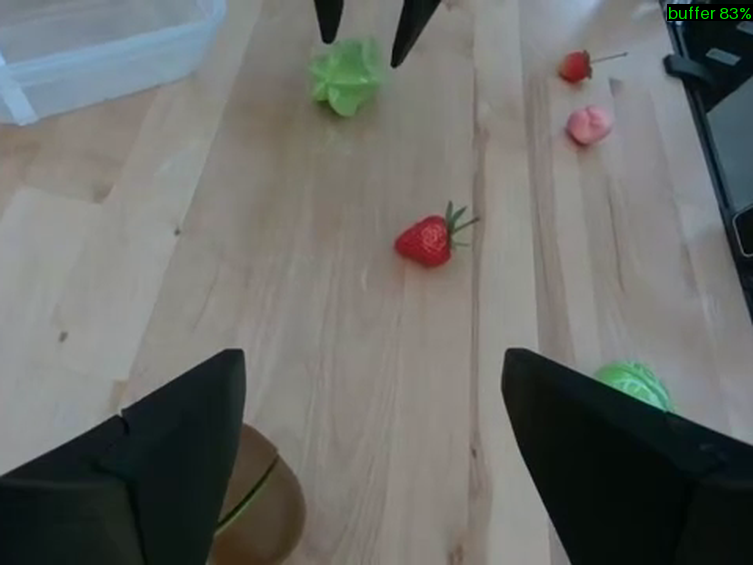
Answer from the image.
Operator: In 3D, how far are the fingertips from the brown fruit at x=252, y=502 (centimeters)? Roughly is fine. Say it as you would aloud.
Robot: Twelve centimetres.
